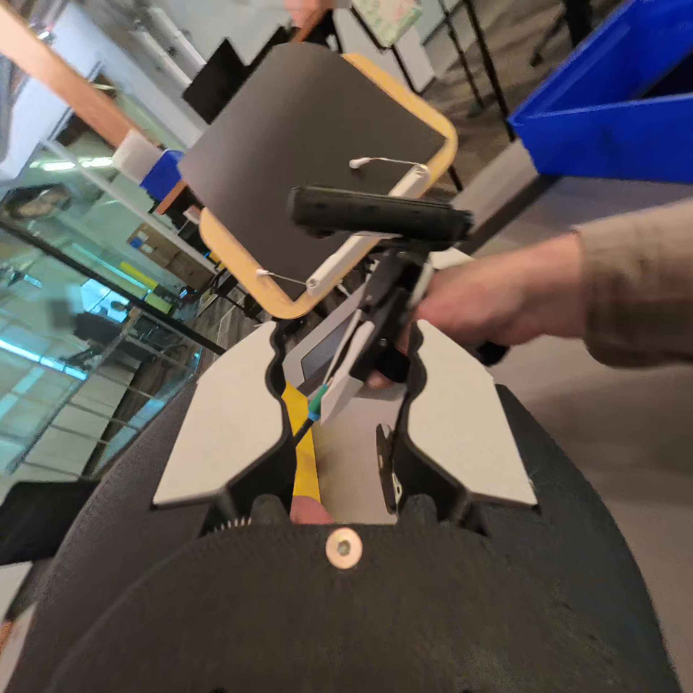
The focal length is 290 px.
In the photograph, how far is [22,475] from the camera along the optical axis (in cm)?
365.8

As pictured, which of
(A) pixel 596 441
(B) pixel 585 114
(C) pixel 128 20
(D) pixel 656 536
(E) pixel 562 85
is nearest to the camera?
(D) pixel 656 536

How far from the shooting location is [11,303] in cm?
437.9

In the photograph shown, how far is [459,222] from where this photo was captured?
0.654ft

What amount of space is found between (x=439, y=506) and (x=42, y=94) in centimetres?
443.9

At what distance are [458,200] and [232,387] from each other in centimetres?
65.2

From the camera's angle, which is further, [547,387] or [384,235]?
[547,387]

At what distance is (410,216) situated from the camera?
19.2 centimetres

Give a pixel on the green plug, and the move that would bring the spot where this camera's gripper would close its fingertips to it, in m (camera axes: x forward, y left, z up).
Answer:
(316, 402), offset (0.103, 0.026, -0.058)

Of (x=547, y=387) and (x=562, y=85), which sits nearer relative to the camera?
(x=547, y=387)

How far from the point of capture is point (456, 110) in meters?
2.88

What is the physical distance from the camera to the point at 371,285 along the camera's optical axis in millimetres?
242

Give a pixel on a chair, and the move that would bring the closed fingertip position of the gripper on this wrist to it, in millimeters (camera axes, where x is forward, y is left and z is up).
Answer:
(311,150), offset (267, 50, 266)

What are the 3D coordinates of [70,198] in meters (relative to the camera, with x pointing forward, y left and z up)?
(3.963, 3.761, 2.015)

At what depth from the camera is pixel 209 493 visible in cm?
6.1

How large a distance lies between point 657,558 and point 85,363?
18.512ft

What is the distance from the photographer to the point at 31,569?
343.0cm

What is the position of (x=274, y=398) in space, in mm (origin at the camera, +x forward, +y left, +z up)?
(84, 21, -15)

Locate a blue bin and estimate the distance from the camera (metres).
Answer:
(618, 123), 0.316 metres

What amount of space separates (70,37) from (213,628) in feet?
14.40
